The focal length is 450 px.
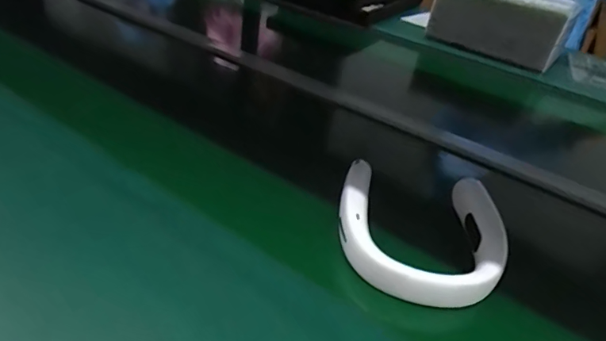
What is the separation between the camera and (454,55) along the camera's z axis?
50.93 inches

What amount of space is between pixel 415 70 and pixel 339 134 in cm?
64.2

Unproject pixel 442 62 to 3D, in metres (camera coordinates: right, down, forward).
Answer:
(0.398, -0.311, 1.319)

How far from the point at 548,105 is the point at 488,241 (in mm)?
919

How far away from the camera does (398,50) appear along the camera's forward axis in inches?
54.77

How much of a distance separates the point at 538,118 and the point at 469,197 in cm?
85.9

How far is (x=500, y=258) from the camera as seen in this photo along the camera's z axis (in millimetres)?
514

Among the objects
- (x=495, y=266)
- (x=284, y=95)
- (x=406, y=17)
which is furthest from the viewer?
(x=284, y=95)

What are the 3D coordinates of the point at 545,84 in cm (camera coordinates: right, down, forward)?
(62.0, -22.1, 118.9)

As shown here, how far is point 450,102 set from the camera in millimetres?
1359

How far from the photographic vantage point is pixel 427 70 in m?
1.35

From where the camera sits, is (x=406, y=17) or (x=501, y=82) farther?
(x=406, y=17)

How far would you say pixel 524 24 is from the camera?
117.6 centimetres

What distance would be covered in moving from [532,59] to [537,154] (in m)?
0.32

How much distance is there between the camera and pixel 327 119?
6.646 ft

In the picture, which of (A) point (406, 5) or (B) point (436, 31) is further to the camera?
(A) point (406, 5)

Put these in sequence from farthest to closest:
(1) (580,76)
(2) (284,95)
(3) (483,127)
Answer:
(2) (284,95) → (3) (483,127) → (1) (580,76)

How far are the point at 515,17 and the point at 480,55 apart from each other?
0.13 m

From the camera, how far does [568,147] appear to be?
1.36 meters

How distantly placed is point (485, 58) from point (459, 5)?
0.16 metres

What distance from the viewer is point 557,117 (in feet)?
4.28

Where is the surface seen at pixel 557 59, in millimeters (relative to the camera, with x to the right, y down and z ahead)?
(697, -304, 1276)

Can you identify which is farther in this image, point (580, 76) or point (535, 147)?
point (535, 147)
